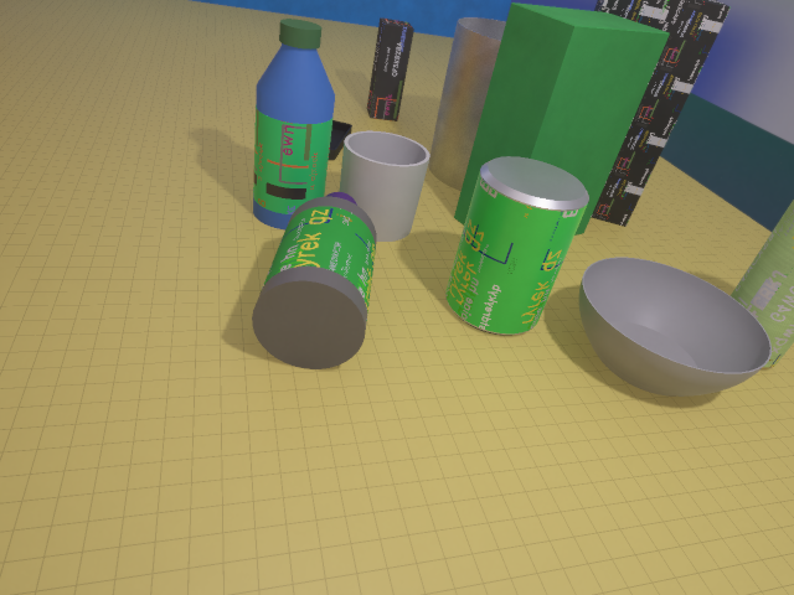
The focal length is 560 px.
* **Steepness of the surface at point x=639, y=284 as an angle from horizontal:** 65°
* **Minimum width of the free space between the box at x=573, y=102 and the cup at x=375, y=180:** 5 centimeters
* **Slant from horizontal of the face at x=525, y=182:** 0°
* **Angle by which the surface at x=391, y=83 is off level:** 90°
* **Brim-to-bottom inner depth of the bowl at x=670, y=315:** 4 centimeters
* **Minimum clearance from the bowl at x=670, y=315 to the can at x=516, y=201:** 2 centimeters
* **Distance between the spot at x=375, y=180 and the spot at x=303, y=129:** 7 centimeters
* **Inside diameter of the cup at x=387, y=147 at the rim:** 7 centimeters
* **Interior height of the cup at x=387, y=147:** 7 centimeters
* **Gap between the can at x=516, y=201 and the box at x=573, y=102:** 5 centimeters
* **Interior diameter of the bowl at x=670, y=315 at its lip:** 13 centimeters
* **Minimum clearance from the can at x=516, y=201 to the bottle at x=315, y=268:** 6 centimeters
